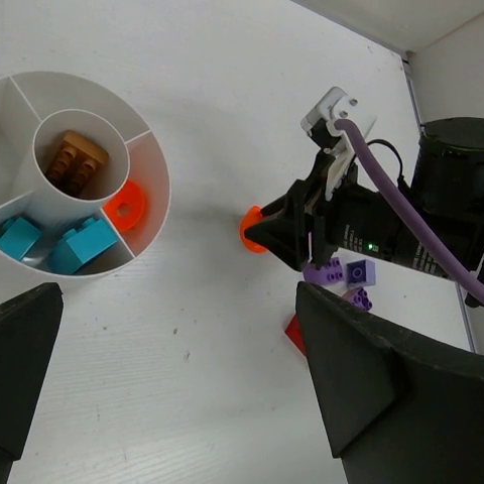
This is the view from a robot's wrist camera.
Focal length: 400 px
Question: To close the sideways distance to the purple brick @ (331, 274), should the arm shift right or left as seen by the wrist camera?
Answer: right

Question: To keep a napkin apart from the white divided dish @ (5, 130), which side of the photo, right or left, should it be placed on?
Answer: right

